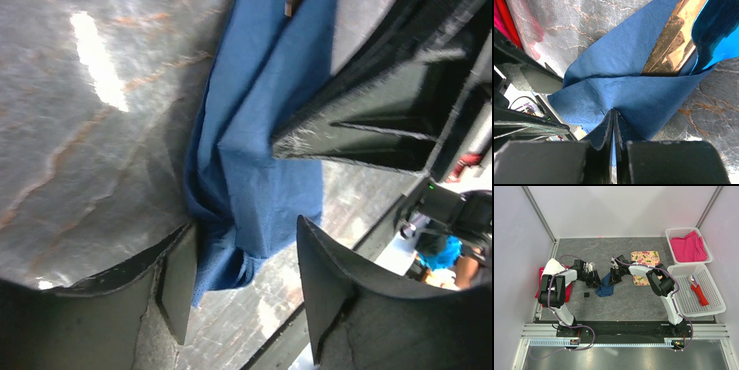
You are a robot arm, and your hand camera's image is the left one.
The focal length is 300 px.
Input: How far does the bunched paper napkin @ (258, 154) sit to either side of the jaws? In mm, please.
Output: right by 6
Input: Approach-axis distance from fingertips to the bunched paper napkin @ (258, 154), please. In mm, please. Leave out the unit.
Output: 36
